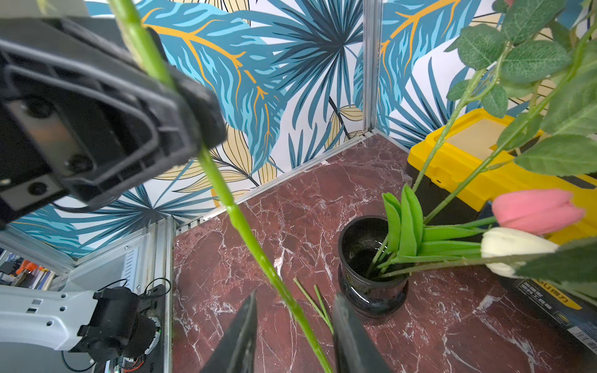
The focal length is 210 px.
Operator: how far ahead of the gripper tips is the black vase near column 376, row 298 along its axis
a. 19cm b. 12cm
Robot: b
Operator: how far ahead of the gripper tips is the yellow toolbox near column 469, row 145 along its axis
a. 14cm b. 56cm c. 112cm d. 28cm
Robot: d
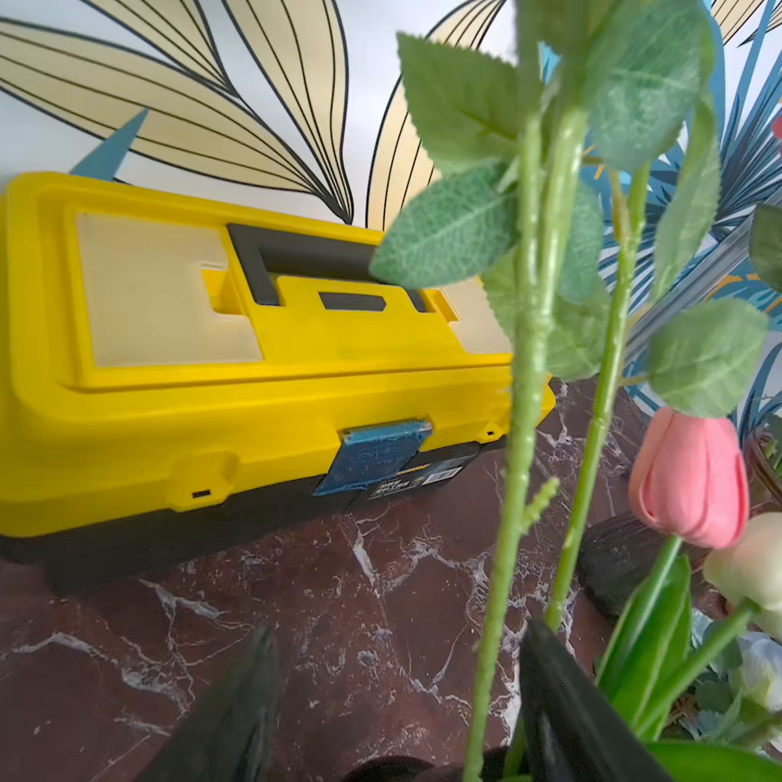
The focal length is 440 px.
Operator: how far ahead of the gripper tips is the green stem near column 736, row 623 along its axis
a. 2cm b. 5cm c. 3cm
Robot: c
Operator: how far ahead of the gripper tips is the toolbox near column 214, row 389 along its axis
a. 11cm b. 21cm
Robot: a
